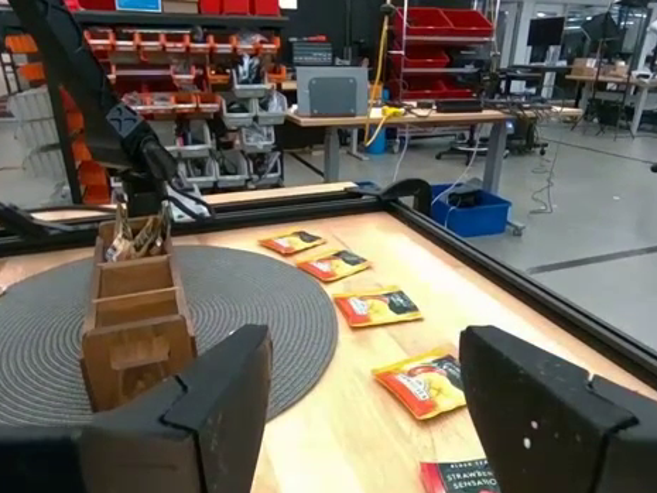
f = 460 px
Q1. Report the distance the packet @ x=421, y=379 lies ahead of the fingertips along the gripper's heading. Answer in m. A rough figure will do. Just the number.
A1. 0.21

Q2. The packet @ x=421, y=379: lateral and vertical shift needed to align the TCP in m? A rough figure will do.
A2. 0.07 to the right / 0.16 down

